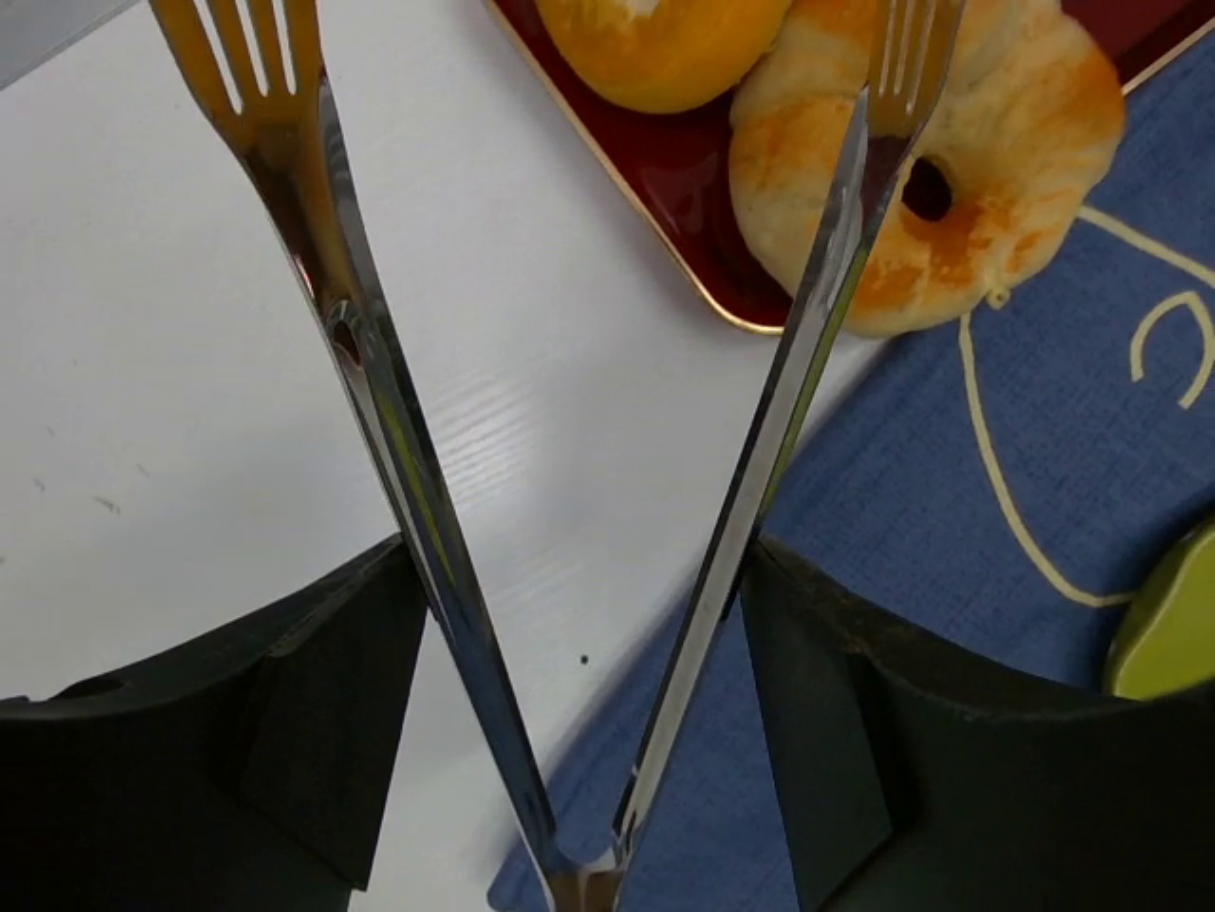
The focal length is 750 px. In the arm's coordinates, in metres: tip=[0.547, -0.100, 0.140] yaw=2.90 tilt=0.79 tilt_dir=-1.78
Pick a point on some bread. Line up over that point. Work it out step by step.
Bread: pixel (1022, 133)
Spot straight below the gripper: (608, 479)
Offset right in the image ≈ 0.117 m
Offset up in the image ≈ 0.100 m
Image right, in the arm's axes = (cos(yaw), sin(yaw)) = (cos(2.90), sin(2.90)) = (-0.971, 0.239)
Image up, in the arm's axes = (-sin(yaw), cos(yaw)) = (-0.239, -0.971)
Move = offset right · image right + offset up · image up = 0.117 · (-0.971, 0.239) + 0.100 · (-0.239, -0.971) = (-0.138, -0.069) m
Goal = tip + move = (0.547, -0.100) + (-0.138, -0.069) = (0.409, -0.169) m
Distance to move = √((-0.138)² + (-0.069)²) = 0.154 m
Lined up already (within 0.02 m)? 0.154 ≥ 0.02, so no
